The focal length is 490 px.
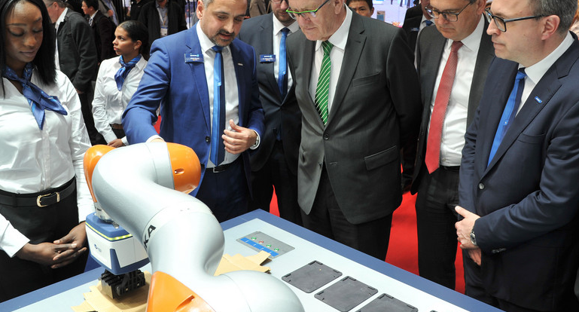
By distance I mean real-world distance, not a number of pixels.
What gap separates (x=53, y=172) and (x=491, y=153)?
1671mm

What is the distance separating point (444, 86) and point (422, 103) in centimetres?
15

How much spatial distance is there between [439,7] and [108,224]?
1724mm

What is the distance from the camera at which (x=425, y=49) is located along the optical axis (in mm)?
2471

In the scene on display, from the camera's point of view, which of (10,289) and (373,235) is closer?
(10,289)

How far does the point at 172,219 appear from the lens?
31.1 inches

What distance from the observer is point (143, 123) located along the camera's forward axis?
6.08 ft

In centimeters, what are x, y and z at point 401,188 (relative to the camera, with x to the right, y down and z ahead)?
(57, 16, 247)

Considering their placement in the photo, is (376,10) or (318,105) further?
(376,10)

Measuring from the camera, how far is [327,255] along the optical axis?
5.36 ft

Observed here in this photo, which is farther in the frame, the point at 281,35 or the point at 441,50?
the point at 281,35

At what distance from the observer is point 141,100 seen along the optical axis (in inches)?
83.2

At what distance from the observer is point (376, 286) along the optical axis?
145 centimetres

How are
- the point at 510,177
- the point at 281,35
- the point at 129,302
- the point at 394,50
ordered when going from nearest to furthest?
1. the point at 129,302
2. the point at 510,177
3. the point at 394,50
4. the point at 281,35

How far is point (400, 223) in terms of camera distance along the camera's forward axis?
4197mm

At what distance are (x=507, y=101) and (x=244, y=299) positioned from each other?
1521 mm

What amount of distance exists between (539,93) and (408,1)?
11.6 metres

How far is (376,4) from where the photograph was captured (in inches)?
514

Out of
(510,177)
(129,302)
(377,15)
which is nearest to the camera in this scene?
(129,302)

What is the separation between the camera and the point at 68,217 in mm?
1997

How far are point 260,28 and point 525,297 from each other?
1978 mm

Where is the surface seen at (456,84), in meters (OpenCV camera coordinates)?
(0.79, -0.33, 2.27)

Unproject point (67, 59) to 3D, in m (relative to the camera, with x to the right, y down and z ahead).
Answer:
(-2.27, -0.99, 5.08)
